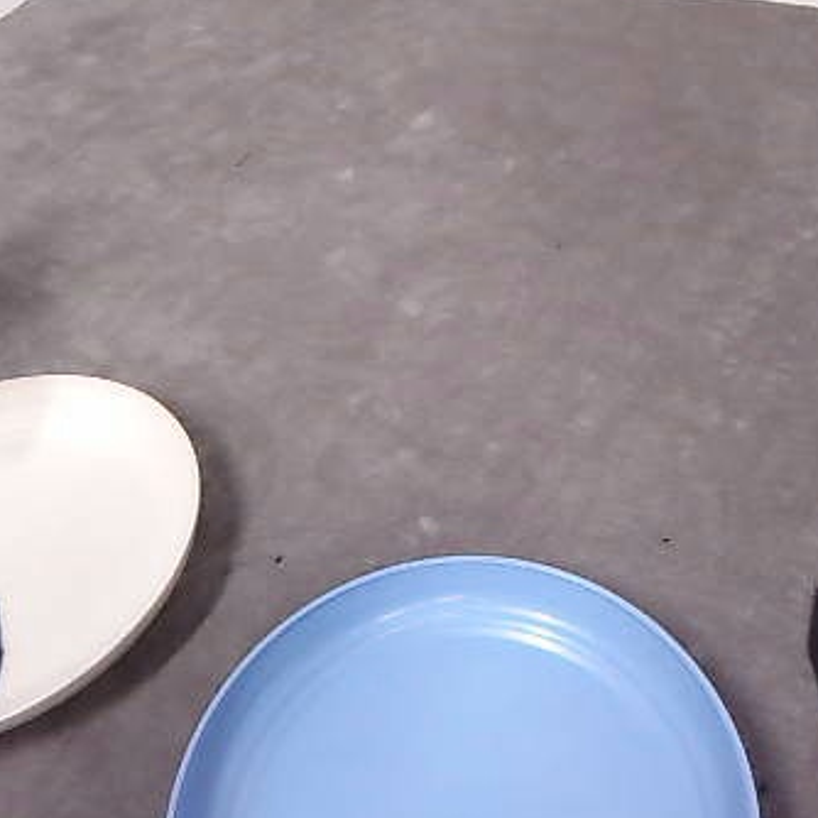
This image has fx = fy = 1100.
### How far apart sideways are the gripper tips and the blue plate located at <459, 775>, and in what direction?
Looks like 1.9 cm to the right.

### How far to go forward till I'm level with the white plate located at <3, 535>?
33.7 cm forward.

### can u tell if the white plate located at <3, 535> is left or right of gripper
The answer is left.

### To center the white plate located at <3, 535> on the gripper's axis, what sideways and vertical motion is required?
It's 18.3 cm to the left and 18.6 cm down.

